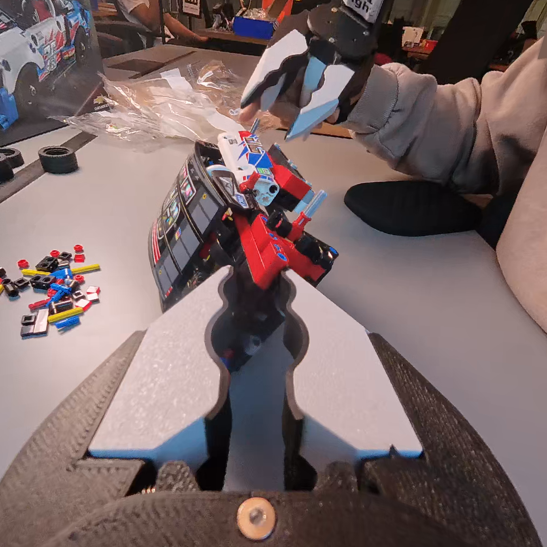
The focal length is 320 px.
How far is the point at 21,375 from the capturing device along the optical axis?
0.618 ft

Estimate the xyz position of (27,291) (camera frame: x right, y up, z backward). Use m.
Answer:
(-0.200, -0.016, -0.247)

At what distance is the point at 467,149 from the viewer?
0.47 metres

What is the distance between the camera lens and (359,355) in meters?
0.09

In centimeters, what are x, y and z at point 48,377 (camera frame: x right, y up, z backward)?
(-14.4, -6.7, -19.0)

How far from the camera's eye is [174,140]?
23.35 inches

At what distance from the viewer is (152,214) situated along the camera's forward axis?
0.37 m

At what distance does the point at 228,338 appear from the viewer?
0.16 meters

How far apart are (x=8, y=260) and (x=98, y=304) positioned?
105 millimetres

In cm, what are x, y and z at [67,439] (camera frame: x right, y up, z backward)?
(-4.3, -3.4, -6.0)

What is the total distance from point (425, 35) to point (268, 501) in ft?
19.68

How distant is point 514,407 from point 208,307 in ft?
0.79

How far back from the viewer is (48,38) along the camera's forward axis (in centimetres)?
51.5

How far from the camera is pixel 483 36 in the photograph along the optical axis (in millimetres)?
1114

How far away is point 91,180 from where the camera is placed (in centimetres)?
42.0

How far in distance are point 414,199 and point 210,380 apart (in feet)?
1.49

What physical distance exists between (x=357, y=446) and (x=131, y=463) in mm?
45
